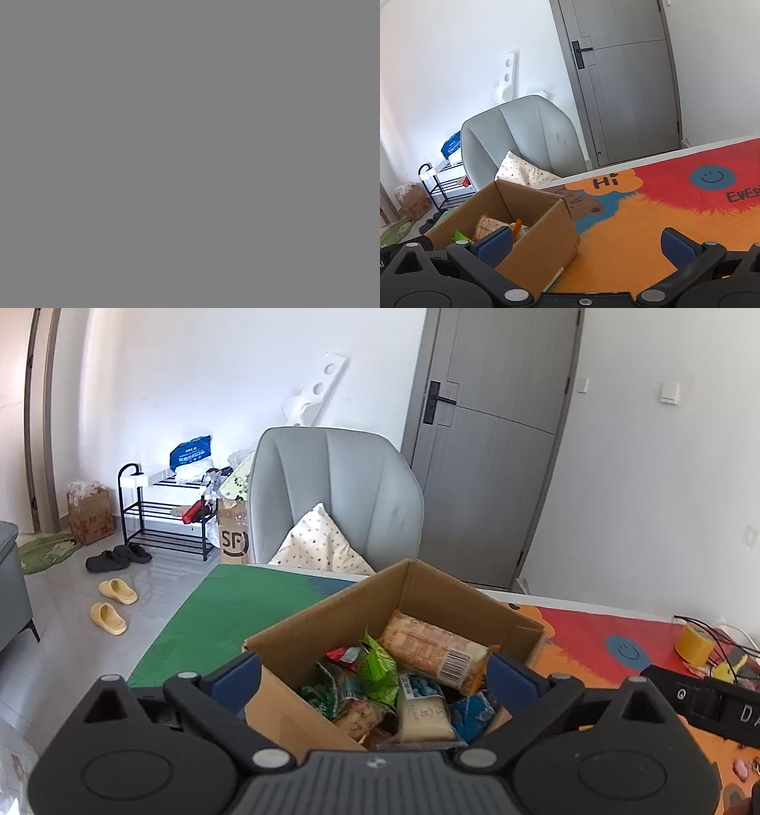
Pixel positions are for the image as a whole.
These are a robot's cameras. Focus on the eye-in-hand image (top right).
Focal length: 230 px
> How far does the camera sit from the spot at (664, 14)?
1.45 m
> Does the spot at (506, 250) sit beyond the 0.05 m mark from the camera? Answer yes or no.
Yes
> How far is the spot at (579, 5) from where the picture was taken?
1.48 m
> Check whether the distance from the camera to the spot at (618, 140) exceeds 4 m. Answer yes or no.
No
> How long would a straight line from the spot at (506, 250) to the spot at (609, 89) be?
1.74 m
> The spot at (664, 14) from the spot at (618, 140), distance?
1.12 m
